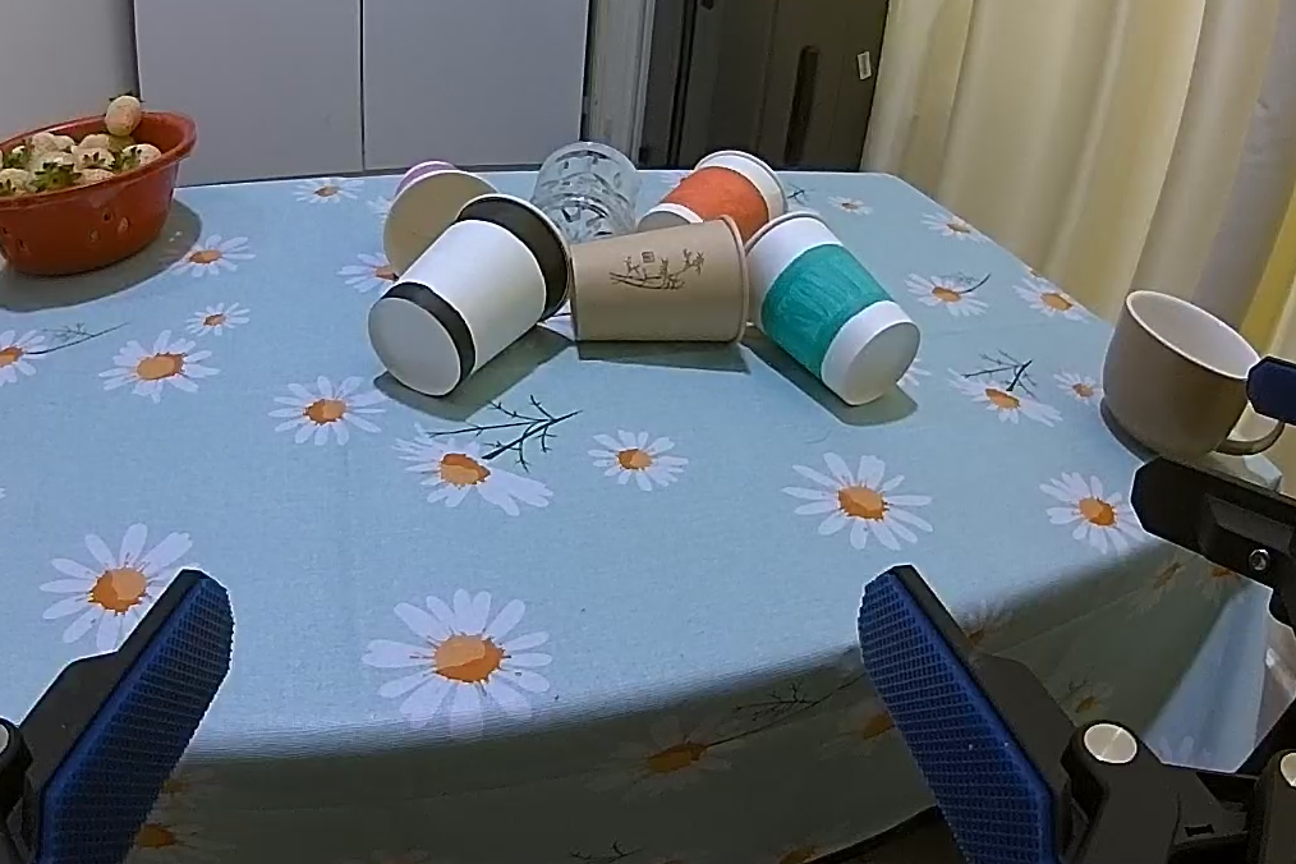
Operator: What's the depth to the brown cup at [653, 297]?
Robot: 15.5 inches
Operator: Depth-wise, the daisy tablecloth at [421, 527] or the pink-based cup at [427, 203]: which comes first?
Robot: the daisy tablecloth
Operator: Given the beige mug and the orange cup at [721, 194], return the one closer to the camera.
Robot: the beige mug
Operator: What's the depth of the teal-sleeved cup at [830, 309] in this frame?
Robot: 14.7 inches
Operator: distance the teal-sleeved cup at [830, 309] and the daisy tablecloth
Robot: 8.7 inches
